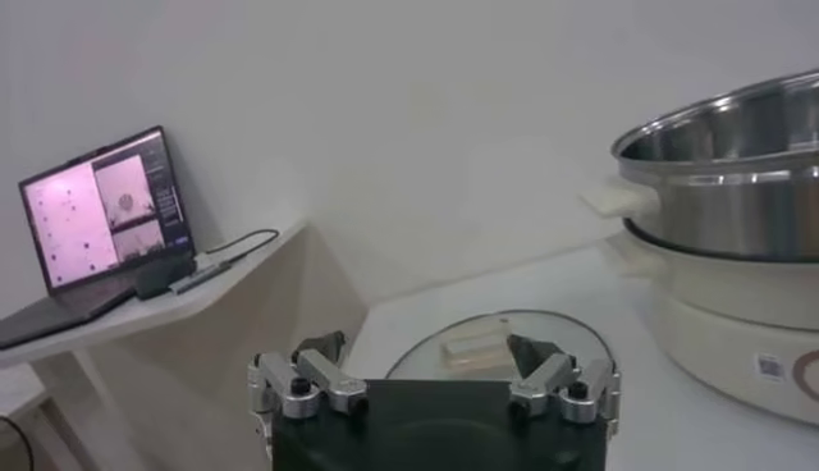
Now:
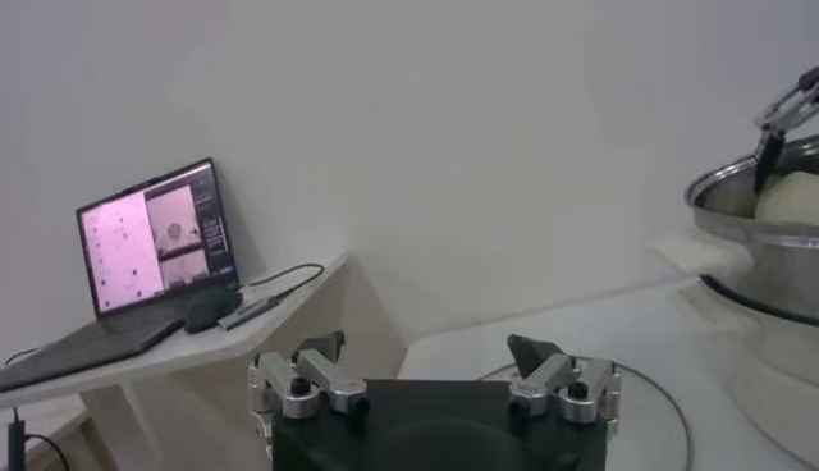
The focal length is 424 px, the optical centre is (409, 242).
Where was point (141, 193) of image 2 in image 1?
[88, 164]
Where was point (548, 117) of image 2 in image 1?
[497, 79]
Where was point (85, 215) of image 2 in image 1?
[28, 188]
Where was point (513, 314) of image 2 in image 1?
[469, 275]
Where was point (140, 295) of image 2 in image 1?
[93, 268]
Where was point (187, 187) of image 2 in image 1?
[137, 156]
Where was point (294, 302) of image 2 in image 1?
[247, 265]
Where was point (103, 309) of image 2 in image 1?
[55, 284]
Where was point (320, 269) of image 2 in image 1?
[275, 234]
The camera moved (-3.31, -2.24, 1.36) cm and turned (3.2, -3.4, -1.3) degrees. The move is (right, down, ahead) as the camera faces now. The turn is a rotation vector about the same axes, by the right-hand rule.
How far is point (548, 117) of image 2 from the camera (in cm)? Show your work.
Match in image 1: (497, 79)
Lens distortion: small
Without the rotation = (497, 79) rotated by (-3.2, 3.4, 1.3) degrees = (525, 106)
Parallax in x = 525 − 548 = -23 px
Pixels from centre = 525 − 409 = 116 px
Depth = (focal length × move right − pixels from centre × move ahead) / parallax = (424 × (-3.31) − 116 × 1.36) / (-23) = (-1403.44 − 157.76) / (-23) = -1561.2 / (-23) = 67.9 cm
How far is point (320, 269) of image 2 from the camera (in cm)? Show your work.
Match in image 1: (275, 234)
Lens distortion: small
Without the rotation = (275, 234) rotated by (-3.2, 3.4, 1.3) degrees = (302, 255)
Parallax in x = 302 − 320 = -18 px
Pixels from centre = 302 − 409 = -107 px
Depth = (focal length × move right − pixels from centre × move ahead) / parallax = (424 × (-3.31) − (-107) × 1.36) / (-18) = (-1403.44 − (-145.52)) / (-18) = -1257.92 / (-18) = 69.9 cm
